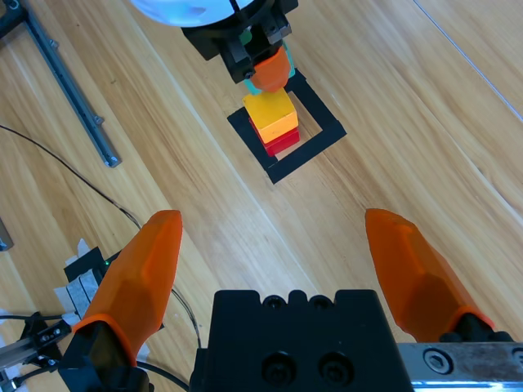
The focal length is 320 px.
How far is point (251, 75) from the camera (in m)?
0.189
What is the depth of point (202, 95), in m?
0.399
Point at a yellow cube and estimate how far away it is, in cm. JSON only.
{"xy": [271, 110], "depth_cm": 30.1}
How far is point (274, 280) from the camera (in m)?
0.364
